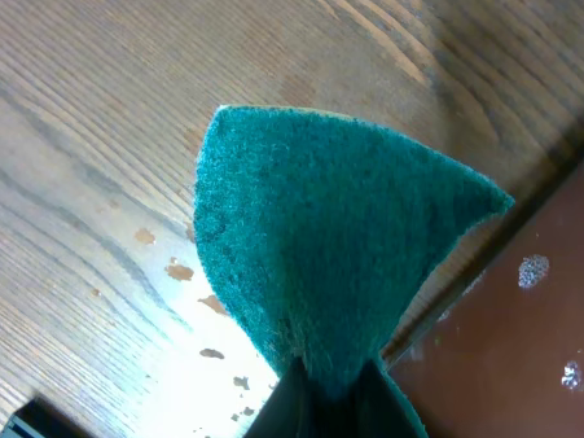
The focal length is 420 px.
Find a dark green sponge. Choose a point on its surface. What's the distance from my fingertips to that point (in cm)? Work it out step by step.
Where the fingertips would meet: at (328, 380), depth ≈ 9.5 cm
Dark green sponge: at (338, 209), depth ≈ 9.0 cm
Ahead = object depth − fingertip depth = 9.0 − 9.5 = -0.5 cm
Right of the fingertips ≈ 0.2 cm
Down from the fingertips ≈ -3.8 cm
Straight-line distance = √(ahead² + right² + down²) = √((-0.5)² + 0.2² + (-3.8)²) = 3.8 cm
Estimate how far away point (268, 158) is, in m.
0.093
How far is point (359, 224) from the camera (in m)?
0.089
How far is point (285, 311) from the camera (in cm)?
9.1
